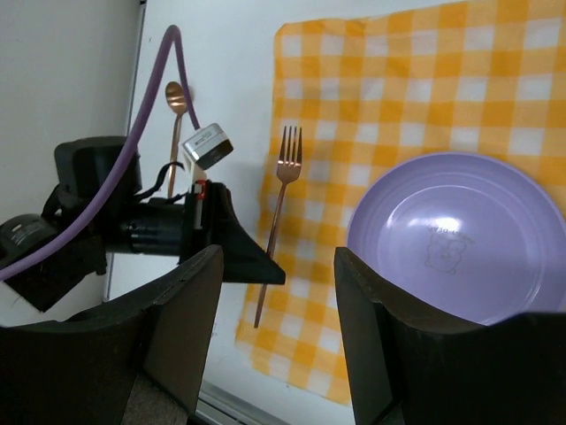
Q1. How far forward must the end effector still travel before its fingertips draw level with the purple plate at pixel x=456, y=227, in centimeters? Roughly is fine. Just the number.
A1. 13

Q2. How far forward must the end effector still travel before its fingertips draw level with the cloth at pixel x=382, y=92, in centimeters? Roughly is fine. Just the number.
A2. 27

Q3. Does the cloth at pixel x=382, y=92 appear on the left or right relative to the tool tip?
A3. right

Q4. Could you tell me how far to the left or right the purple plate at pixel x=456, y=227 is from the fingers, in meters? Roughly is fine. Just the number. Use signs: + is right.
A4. +0.17

